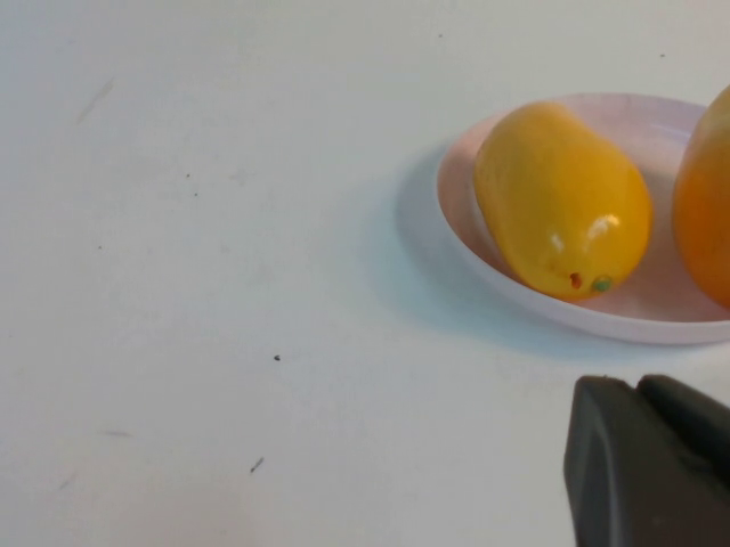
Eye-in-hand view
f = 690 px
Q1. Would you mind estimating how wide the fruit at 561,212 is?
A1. Approx. 65mm

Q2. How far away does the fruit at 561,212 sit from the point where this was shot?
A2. Approx. 275mm

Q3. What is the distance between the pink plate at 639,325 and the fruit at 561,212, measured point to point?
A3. Approx. 53mm

